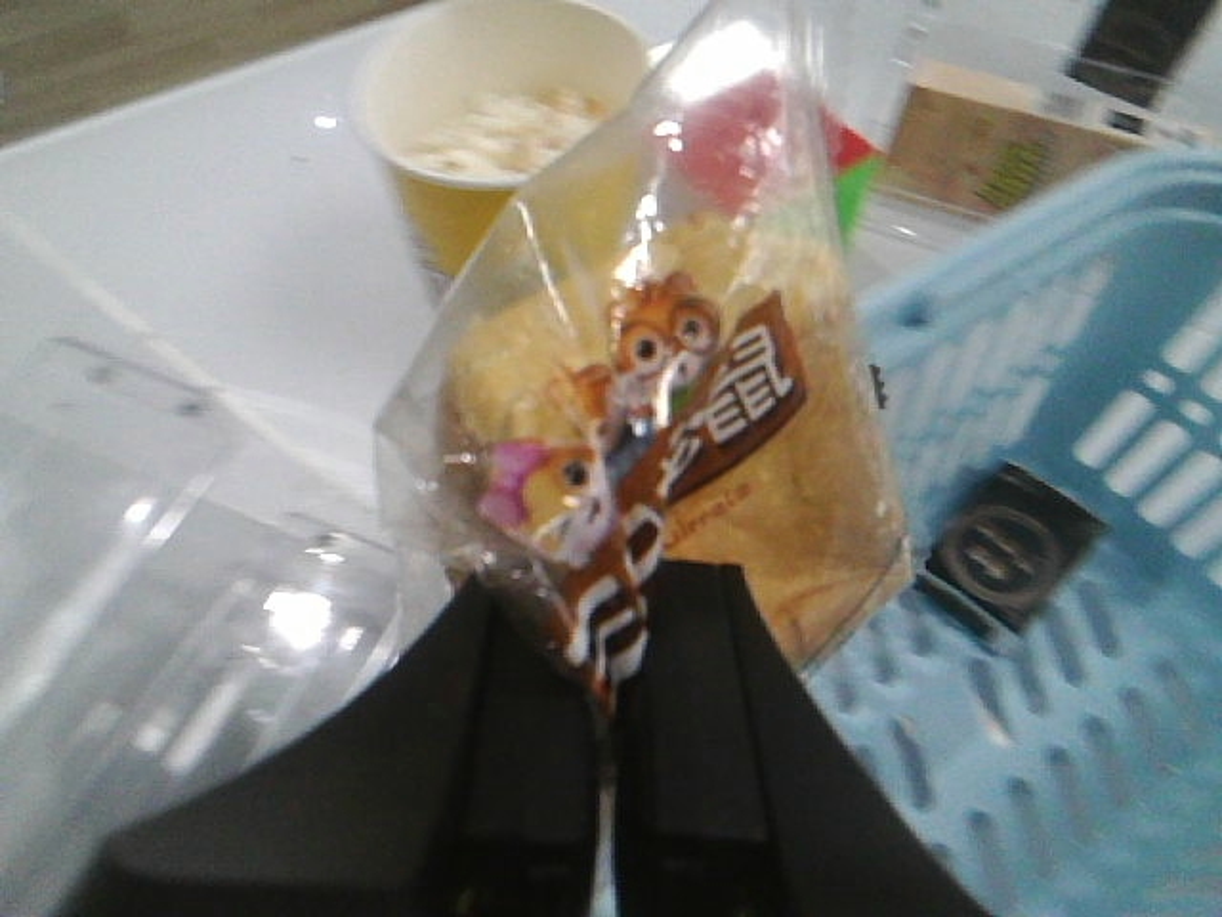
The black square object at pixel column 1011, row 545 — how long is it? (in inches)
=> Roughly 2.9 in
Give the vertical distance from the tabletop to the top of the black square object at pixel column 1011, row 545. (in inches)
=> Roughly 1.4 in
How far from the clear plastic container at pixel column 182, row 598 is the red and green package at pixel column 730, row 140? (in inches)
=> Roughly 16.3 in
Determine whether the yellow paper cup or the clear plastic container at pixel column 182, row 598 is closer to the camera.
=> The yellow paper cup
